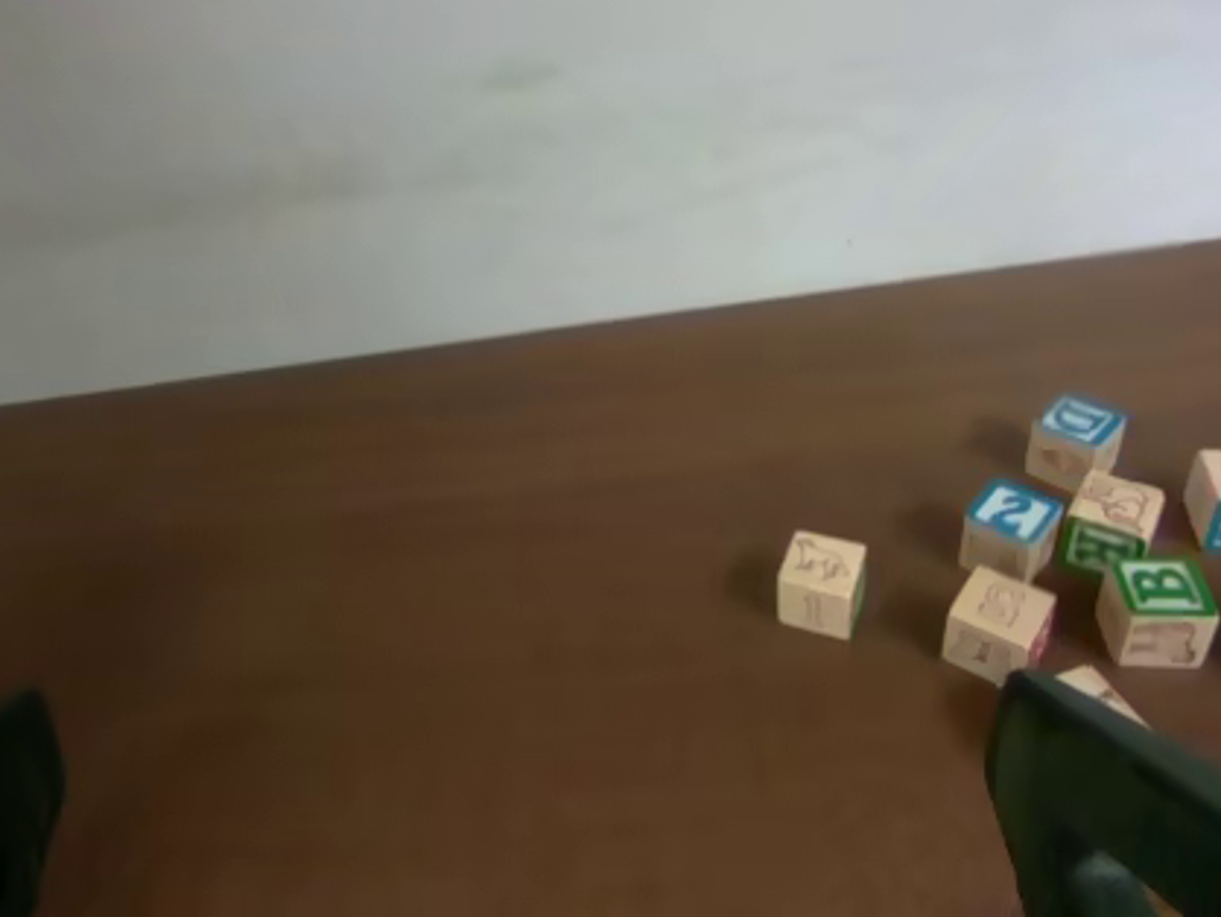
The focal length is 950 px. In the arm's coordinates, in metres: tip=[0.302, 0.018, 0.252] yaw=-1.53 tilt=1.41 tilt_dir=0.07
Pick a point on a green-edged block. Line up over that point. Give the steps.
Green-edged block: at (1161, 582)
Going straight down, the gripper lands: below the image
Error right in the image ≈ 0.206 m
Error up in the image ≈ 0.195 m
Image right, in the arm's axes = (cos(yaw), sin(yaw)) = (cos(-1.53), sin(-1.53)) = (0.041, -0.999)
Image up, in the arm's axes = (-sin(yaw), cos(yaw)) = (0.999, 0.041)
Move = error right × image right + error up × image up = 0.206 × (0.041, -0.999) + 0.195 × (0.999, 0.041) = (0.203, -0.198) m
New position = tip + move = (0.302, 0.018) + (0.203, -0.198) = (0.505, -0.180) m
Distance to move = √(0.203² + (-0.198)²) = 0.284 m
Already lined up (within 0.02 m)? 0.284 ≥ 0.02, so no
